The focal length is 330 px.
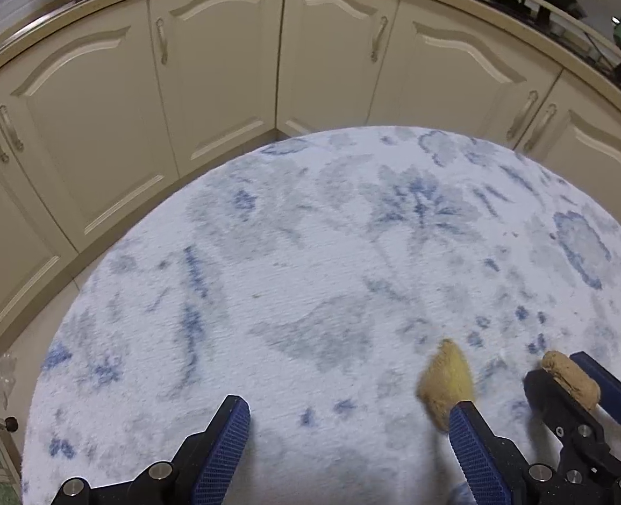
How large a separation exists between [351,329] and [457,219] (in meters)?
0.107

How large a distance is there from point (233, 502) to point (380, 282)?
12.6 centimetres

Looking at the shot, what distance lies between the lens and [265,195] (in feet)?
0.650

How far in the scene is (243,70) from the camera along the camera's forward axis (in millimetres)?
969

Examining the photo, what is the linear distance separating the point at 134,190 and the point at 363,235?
1018 millimetres

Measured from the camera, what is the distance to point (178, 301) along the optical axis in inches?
6.09

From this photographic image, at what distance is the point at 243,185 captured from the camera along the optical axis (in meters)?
0.203

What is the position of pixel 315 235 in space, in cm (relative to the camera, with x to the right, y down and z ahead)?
(0.3, -0.9, 18.3)

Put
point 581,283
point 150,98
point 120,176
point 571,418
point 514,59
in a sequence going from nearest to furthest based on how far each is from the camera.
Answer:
point 571,418
point 581,283
point 514,59
point 150,98
point 120,176

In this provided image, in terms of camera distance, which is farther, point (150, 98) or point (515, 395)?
point (150, 98)

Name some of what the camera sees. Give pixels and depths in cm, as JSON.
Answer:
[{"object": "rug", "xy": [320, 263], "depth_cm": 17.2}]

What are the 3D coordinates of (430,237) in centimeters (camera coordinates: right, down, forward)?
(7.0, -1.0, 18.9)

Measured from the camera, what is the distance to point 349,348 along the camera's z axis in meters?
0.147

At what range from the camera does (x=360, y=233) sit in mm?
186

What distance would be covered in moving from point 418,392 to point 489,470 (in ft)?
0.227

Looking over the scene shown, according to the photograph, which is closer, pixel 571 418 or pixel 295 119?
pixel 571 418

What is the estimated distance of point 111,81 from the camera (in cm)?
66.9

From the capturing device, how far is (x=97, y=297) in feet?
0.502
